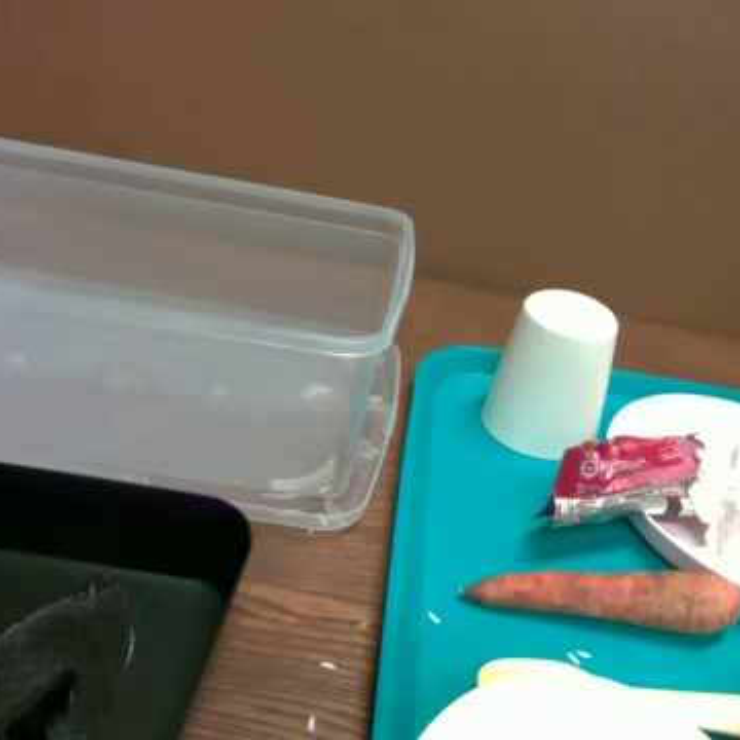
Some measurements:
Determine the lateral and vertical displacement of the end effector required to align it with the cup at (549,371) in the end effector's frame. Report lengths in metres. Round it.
Right by 0.06 metres; down by 0.09 metres.
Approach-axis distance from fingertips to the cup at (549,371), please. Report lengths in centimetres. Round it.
Around 27 centimetres.
